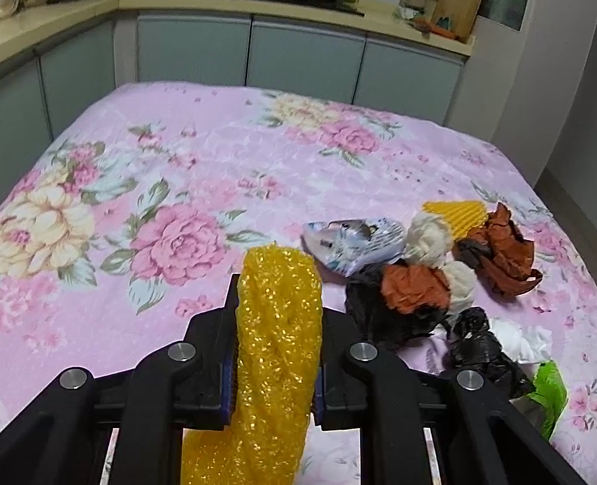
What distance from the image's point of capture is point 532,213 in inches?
15.63

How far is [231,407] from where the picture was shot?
0.074m

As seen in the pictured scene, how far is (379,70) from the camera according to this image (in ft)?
3.379

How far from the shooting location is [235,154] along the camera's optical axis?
0.363 meters

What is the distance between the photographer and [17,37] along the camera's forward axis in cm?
39.1

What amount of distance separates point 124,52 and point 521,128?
1.295 m

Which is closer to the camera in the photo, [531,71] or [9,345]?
[9,345]

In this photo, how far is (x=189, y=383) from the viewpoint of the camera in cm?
7.2

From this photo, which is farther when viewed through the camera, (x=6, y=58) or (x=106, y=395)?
(x=6, y=58)

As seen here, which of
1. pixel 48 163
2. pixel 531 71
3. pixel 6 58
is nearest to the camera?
pixel 48 163

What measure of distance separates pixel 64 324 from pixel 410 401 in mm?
217

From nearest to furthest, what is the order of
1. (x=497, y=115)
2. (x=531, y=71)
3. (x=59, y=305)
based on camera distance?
(x=59, y=305)
(x=531, y=71)
(x=497, y=115)

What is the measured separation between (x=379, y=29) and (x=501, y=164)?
27.33 inches

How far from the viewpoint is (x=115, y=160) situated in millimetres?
314

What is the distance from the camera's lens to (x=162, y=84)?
449 mm

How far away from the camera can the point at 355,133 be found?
0.445m

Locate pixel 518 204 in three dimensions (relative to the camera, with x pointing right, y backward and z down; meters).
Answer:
(0.299, -0.405, -0.041)

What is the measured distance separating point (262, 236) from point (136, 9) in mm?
978

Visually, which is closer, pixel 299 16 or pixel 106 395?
pixel 106 395

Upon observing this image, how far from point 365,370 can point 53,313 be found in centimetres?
21.5

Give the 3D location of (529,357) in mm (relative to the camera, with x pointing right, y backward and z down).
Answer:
(173, -210, 90)

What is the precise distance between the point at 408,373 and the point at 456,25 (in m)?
1.301

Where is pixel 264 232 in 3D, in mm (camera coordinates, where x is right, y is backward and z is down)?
(-28, -290, -8)
